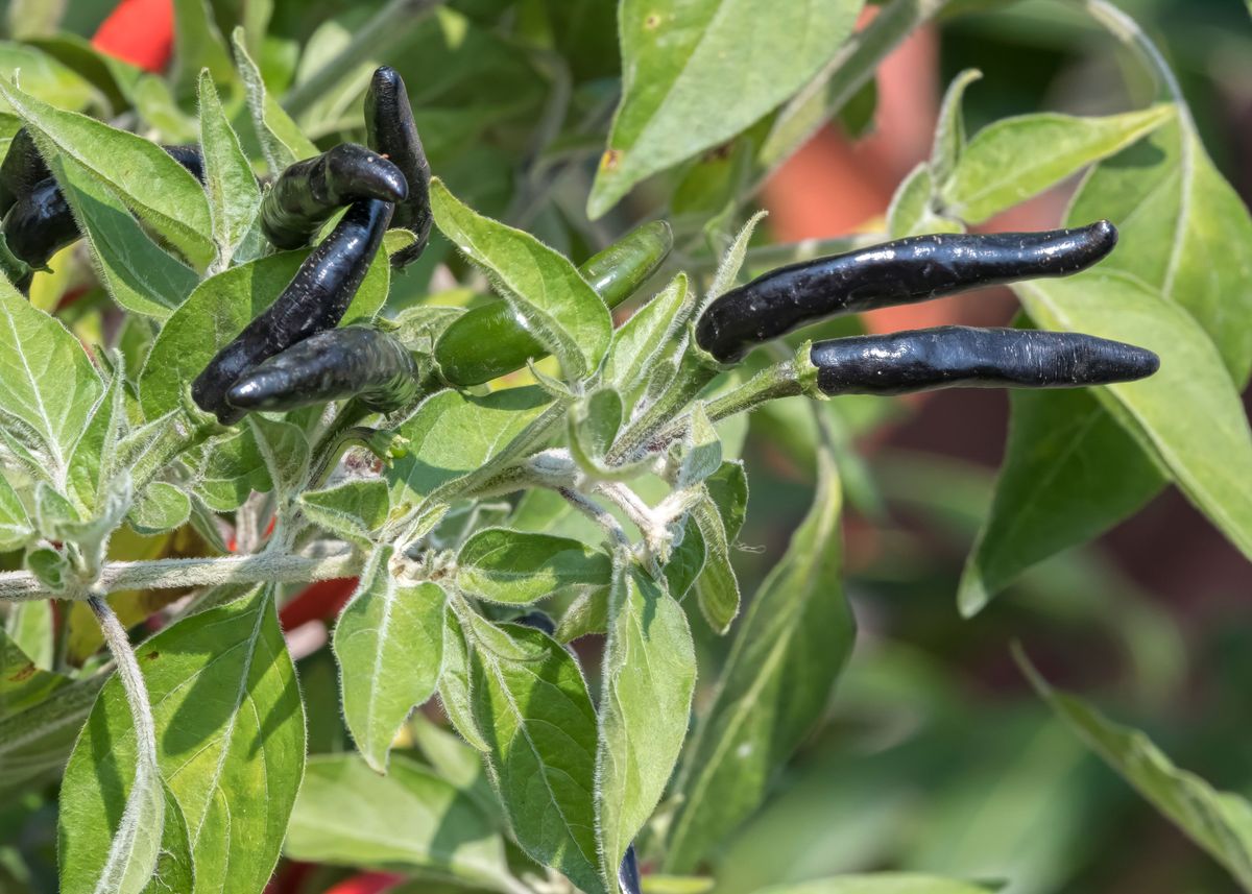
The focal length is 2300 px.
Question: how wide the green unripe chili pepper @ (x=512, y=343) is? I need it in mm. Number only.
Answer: 9

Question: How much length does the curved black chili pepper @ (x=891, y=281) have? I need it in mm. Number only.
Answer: 52

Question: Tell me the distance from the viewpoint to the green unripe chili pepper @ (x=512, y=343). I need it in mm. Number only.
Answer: 285

